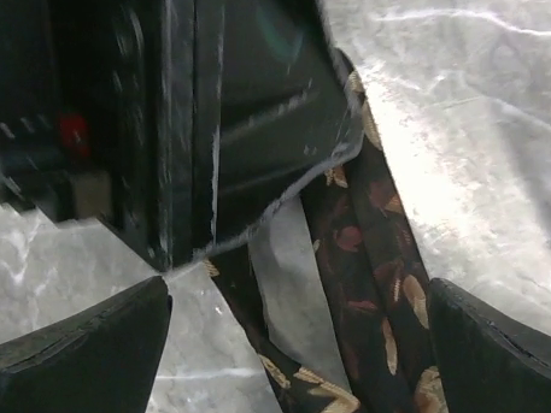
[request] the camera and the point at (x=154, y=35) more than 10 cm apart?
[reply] No
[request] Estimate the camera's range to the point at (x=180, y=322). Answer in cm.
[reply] Approximately 19.8 cm
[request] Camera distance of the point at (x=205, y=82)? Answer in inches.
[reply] Approximately 3.0 in
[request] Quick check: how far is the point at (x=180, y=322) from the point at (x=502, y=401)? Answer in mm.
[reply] Approximately 140 mm
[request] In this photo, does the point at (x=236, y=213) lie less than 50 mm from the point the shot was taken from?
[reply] No
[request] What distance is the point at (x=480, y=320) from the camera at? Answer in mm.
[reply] Approximately 101 mm
